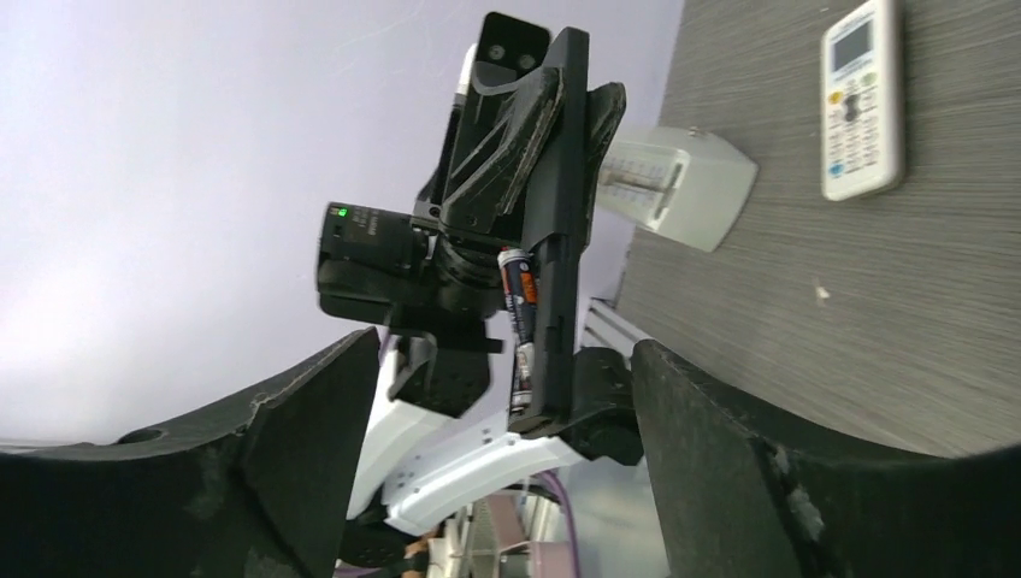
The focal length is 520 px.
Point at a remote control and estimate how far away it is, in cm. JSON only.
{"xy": [862, 93], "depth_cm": 33.6}
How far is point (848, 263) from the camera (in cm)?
35.7
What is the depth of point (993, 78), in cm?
28.4
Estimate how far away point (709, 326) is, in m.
0.50
